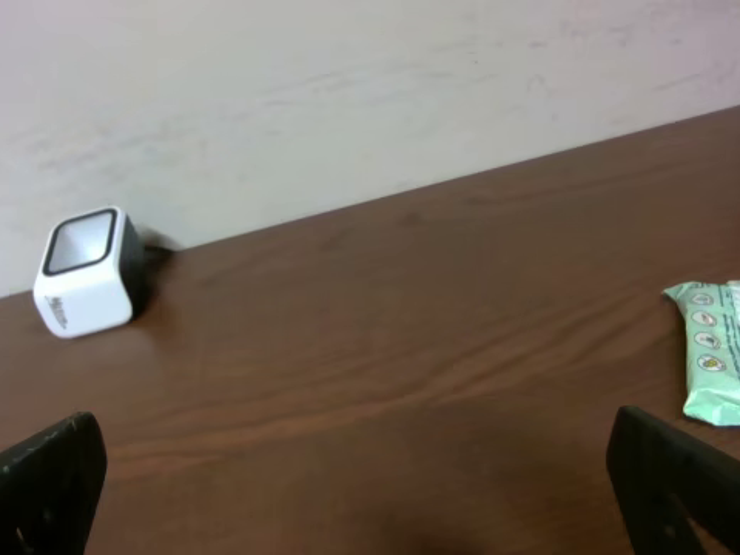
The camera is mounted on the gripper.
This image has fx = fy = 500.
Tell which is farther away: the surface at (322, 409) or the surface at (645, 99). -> The surface at (645, 99).
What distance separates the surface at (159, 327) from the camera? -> 475 mm.
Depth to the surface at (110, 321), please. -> 484 mm.
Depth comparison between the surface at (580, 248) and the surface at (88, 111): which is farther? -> The surface at (88, 111).
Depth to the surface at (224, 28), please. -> 504 mm.
